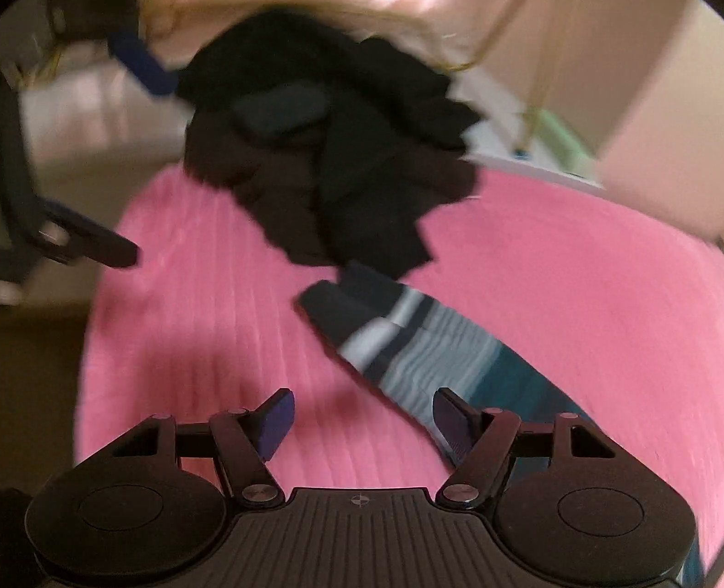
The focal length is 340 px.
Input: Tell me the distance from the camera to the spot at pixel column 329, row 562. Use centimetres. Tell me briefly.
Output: About 3.8 cm.
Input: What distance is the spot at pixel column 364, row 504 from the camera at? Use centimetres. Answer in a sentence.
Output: It's 5.1 cm away.
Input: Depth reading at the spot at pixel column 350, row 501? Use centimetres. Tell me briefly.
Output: Maybe 5.2 cm.
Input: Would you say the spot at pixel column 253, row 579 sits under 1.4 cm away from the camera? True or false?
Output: false
